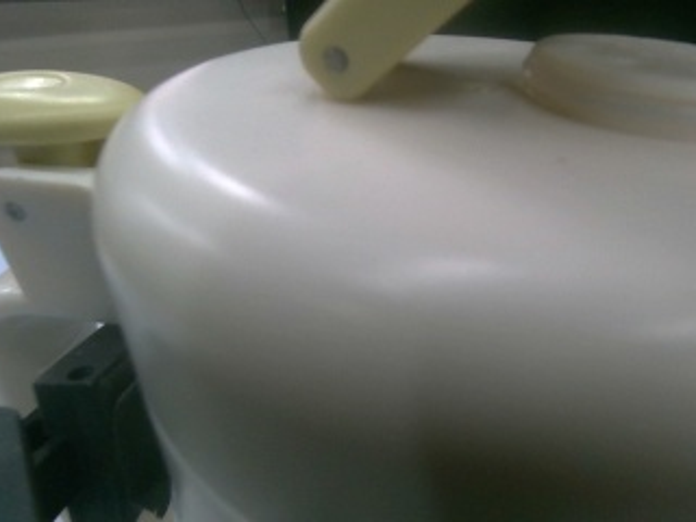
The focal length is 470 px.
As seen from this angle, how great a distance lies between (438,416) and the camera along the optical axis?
4.4 cm

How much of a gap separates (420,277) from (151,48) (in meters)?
1.431

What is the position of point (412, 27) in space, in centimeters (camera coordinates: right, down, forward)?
(0.9, -3.1, 6.2)

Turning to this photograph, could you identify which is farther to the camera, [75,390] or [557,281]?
[75,390]

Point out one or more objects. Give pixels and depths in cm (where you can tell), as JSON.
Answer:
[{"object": "pot", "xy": [496, 303], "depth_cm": 4.3}, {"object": "pale yellow knob", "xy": [35, 105]}]

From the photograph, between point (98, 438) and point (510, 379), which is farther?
point (98, 438)

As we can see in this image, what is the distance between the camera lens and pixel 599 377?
40 mm

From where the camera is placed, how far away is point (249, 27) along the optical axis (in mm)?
1361

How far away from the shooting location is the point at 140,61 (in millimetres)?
1264

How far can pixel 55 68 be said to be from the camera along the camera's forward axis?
1172 millimetres

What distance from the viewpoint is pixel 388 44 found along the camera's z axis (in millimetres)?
61

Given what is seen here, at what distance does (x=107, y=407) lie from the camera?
68 millimetres

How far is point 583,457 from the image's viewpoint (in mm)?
41

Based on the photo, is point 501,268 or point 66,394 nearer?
point 501,268

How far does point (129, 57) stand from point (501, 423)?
1.434 m

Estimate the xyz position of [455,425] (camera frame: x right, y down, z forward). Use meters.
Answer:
(0.010, 0.015, 0.043)
